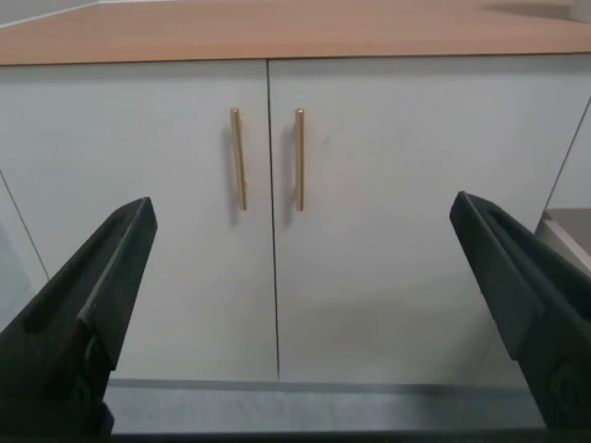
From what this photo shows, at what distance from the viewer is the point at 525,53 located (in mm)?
479

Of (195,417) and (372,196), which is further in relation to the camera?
(195,417)

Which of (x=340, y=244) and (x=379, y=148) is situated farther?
(x=340, y=244)

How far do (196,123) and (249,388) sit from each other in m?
0.657

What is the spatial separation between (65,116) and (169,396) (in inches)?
26.93

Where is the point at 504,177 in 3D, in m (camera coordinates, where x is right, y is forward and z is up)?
(0.291, 0.576, 0.061)

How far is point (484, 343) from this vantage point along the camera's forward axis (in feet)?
2.560

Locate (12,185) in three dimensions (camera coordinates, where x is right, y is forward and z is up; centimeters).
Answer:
(-42.2, 57.7, 5.4)

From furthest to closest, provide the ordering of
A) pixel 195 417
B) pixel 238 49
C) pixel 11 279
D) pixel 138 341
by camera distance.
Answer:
pixel 195 417 → pixel 138 341 → pixel 11 279 → pixel 238 49

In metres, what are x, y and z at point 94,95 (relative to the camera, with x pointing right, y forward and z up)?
(-0.258, 0.502, 0.161)

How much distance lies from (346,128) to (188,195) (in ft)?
0.804

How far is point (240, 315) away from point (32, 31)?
565 mm

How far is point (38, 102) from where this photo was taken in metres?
0.507

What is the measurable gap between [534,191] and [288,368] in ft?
1.812

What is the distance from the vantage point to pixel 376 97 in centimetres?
50.8

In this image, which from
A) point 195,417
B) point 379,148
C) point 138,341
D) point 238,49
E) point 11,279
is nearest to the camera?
point 238,49

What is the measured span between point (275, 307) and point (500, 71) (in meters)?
0.493

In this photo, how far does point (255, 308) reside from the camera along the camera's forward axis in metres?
0.725

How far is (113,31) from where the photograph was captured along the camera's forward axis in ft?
1.837

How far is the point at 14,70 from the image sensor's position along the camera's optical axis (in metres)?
0.484

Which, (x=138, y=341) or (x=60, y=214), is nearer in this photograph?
(x=60, y=214)

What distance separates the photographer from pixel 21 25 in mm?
629

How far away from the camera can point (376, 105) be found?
51.3 centimetres
